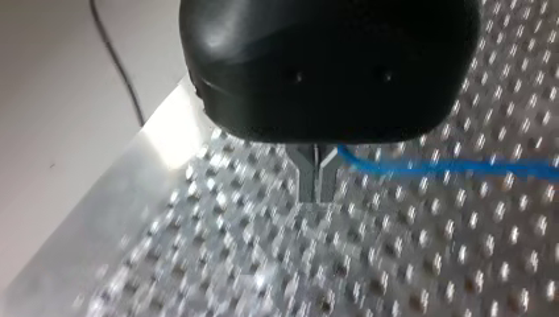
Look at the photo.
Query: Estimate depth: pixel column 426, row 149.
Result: 24.0 centimetres
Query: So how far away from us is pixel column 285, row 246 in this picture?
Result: 22.4 centimetres
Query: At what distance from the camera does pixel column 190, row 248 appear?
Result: 23.3 centimetres
